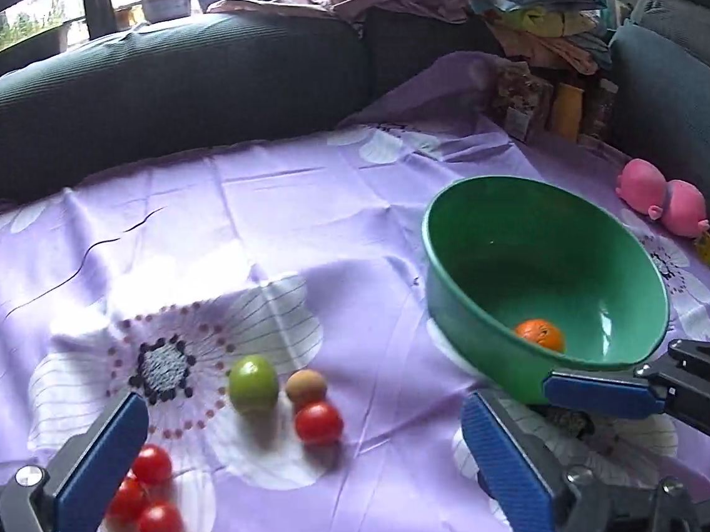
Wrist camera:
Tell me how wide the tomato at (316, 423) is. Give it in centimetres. 2.8 centimetres.
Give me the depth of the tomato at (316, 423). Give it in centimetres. 21.2 centimetres.
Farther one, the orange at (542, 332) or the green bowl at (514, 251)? The green bowl.
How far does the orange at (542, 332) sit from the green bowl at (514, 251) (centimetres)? 11.9 centimetres.
